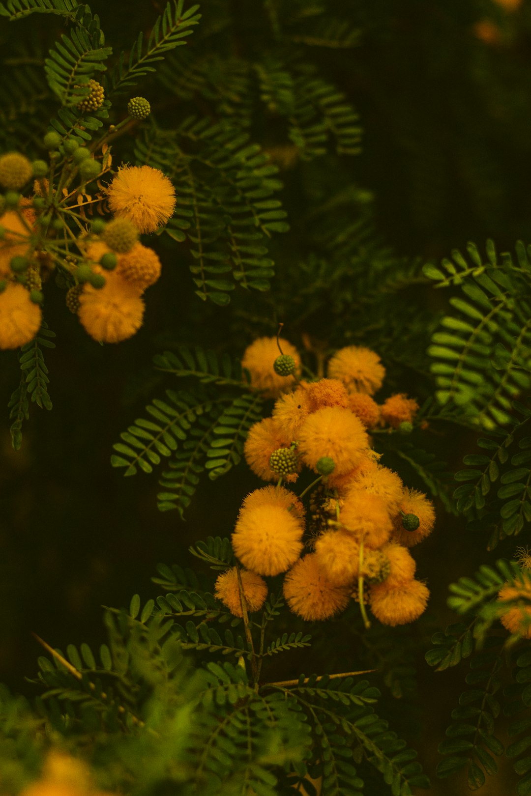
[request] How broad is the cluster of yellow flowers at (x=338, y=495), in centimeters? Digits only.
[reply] 3
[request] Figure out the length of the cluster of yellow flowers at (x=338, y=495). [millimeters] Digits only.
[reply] 49
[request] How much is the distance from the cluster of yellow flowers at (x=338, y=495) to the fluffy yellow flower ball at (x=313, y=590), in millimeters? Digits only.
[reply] 18
